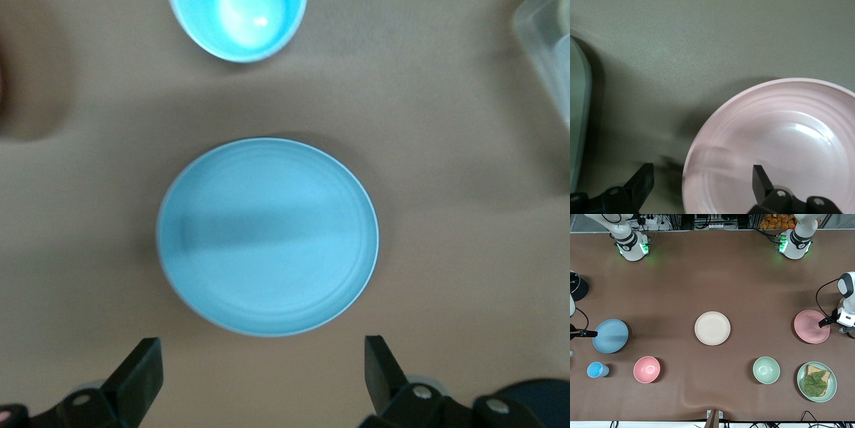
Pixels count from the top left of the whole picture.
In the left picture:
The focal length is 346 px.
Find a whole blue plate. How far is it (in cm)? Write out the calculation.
Location: (266, 234)
Edges: (155, 237), (379, 237)
Size in pixels = 379 - 155 = 224 px
Actual size ≈ 20.9 cm
Depth = focal length × actual size / size in pixels = 346 × 20.9 / 224 = 32.3 cm
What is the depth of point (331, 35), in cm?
26.8
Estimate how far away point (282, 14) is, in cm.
25.7
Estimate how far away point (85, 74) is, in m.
0.280
